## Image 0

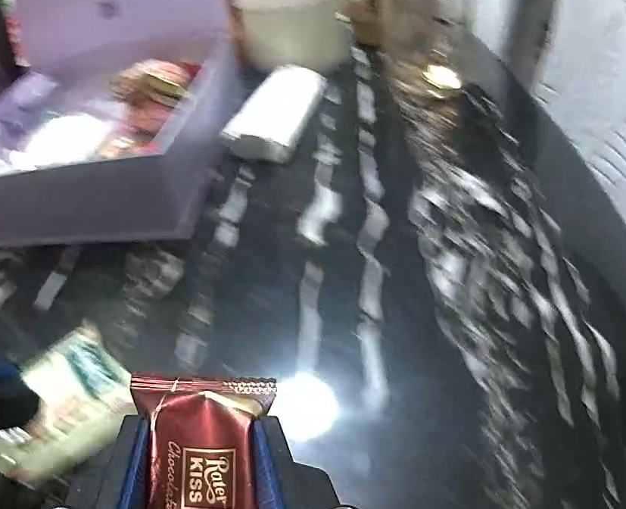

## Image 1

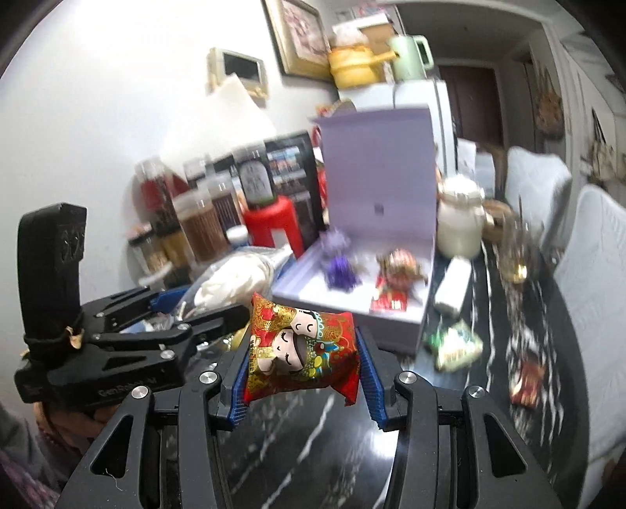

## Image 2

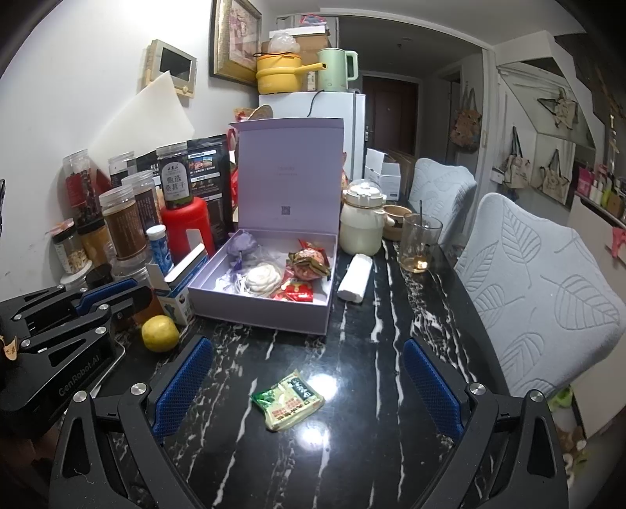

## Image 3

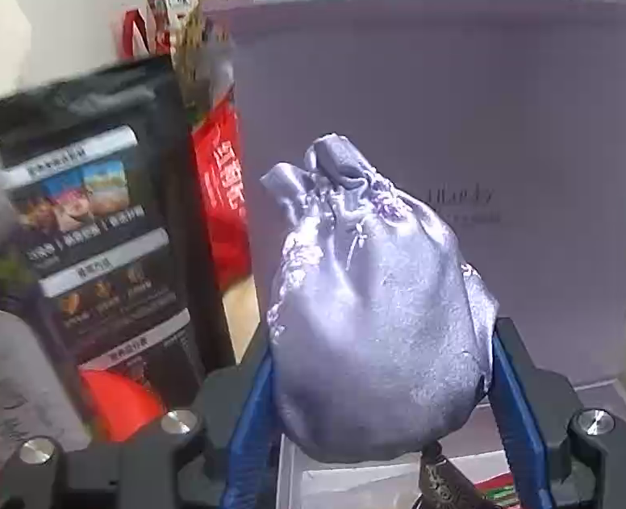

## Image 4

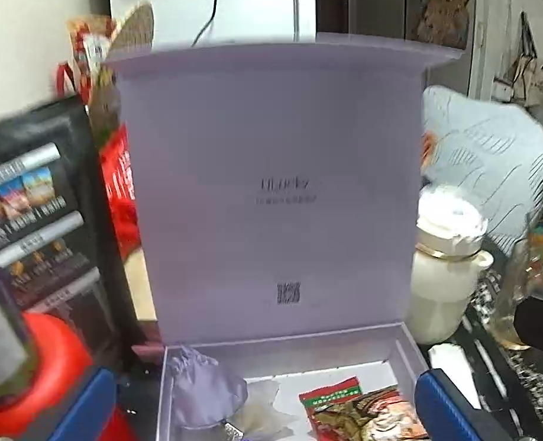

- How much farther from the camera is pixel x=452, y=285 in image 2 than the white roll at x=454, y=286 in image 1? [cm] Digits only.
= 10.8
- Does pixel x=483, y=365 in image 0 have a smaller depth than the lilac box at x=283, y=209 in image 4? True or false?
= true
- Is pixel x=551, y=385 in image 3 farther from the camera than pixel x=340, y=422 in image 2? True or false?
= false
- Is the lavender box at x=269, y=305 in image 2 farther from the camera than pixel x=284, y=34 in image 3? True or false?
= true
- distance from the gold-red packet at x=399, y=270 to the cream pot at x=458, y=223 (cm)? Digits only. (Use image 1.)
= 15.3
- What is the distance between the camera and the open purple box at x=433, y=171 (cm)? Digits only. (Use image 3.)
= 23.5
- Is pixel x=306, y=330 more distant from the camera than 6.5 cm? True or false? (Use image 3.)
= true
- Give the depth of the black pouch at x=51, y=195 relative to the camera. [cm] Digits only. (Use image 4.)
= 22.2
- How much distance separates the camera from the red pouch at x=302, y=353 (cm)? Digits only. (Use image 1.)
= 9.3
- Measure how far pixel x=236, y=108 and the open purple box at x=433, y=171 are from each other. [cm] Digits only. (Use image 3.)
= 10.2
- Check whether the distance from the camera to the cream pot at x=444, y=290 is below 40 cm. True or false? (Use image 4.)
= true
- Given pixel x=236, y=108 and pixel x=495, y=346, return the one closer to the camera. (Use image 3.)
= pixel x=495, y=346
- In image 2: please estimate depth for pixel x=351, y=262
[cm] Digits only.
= 50.5
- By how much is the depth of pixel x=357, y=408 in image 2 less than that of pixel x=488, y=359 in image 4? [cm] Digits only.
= 8.7
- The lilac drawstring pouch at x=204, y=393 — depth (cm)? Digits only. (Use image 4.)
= 23.9
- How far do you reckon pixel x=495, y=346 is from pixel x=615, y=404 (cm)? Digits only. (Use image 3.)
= 24.3
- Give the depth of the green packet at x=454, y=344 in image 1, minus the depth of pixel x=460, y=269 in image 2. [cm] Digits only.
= -24.1
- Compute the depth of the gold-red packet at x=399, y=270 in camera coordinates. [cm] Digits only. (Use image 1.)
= 34.2
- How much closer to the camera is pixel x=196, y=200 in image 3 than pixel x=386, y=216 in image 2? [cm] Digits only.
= 22.1
